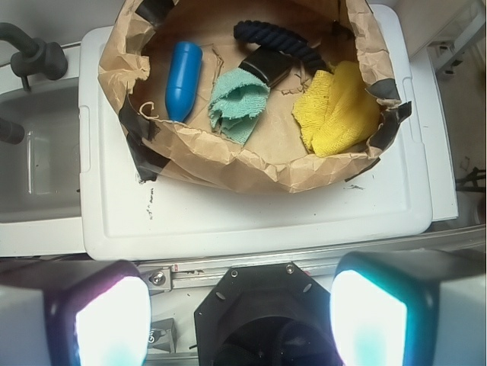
[request] Looking at the blue cloth, how wide is it?
[reply] 0.056 m
[request] what depth is the bag at
[reply] 0.179 m
[request] In this picture, how far from the camera is the blue cloth?
[reply] 0.266 m
[request] How far apart are the blue cloth seen at x=240, y=103 and the bag seen at x=229, y=156 in real space, point to point?
[reply] 0.110 m
